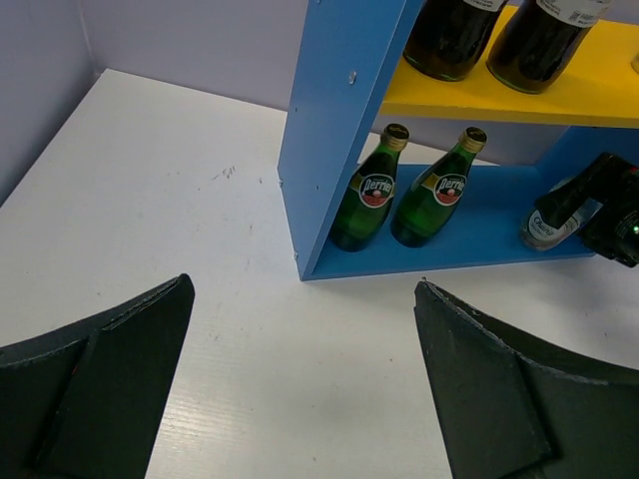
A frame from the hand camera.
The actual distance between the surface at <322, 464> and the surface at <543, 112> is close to 39.2 centimetres.
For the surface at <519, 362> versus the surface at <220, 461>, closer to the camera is the surface at <519, 362>.
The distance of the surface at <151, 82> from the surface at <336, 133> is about 46.7 centimetres.
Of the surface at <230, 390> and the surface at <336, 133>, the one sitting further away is the surface at <230, 390>.
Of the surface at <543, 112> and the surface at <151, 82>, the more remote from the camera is the surface at <151, 82>.
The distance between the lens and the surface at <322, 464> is 39.2 centimetres.
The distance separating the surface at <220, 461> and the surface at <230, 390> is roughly 6.7 centimetres.
